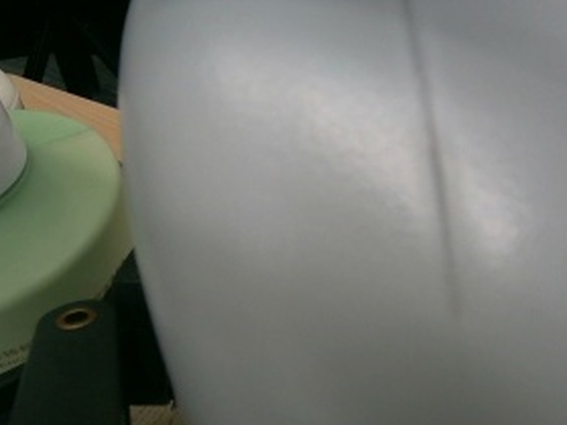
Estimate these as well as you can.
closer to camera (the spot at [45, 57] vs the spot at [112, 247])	The spot at [112, 247]
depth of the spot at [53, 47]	1.297 m
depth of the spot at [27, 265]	0.104 m
